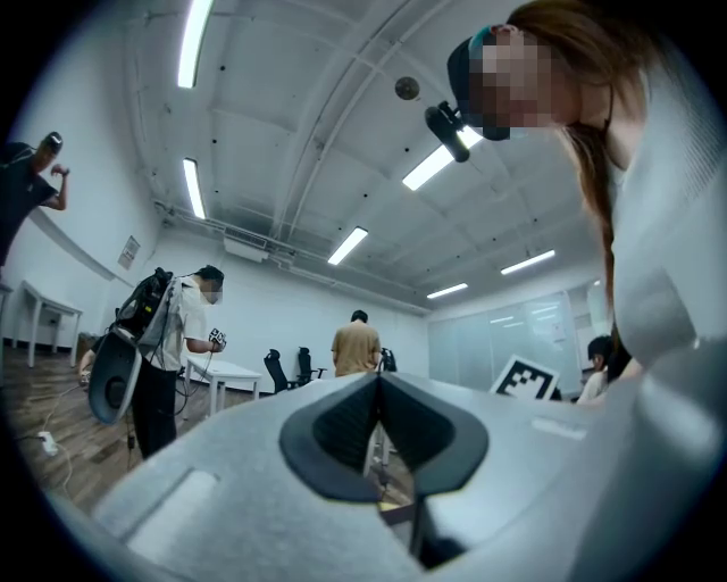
Question: Could you estimate how much farther point (476, 263) is from the camera than point (424, 165)? Use metres. Roughly is fine. Number only.
Answer: 2.6

Question: I want the one farther from the camera, point (378, 142) or point (235, 280).
Answer: point (235, 280)

Question: Distance of point (370, 271) from the lens? Use metres. Roughly is fine. Number only.
Answer: 4.4

